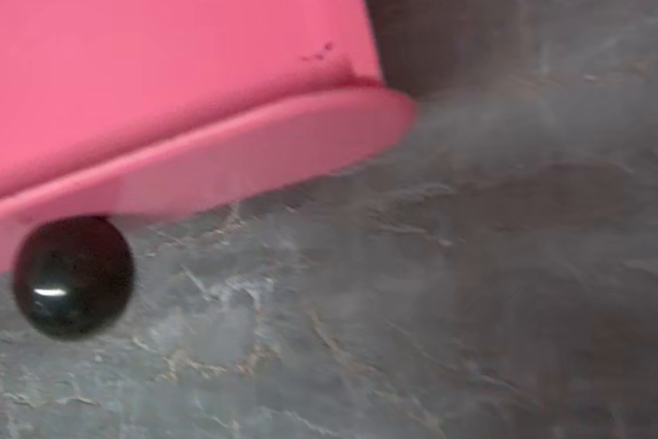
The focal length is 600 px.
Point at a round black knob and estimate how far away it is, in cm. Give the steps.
Pixel: (73, 272)
Edges: (13, 281), (134, 274)
Size in the image = √((134 - 13)² + (281 - 274)²) = 121 px
Physical size ≈ 2.8 cm
Distance from the camera = focal length × physical size / size in the image = 600 × 2.8 / 121 = 13.9 cm
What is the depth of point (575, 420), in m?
0.164
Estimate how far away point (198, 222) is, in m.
0.230
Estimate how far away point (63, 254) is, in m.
0.142
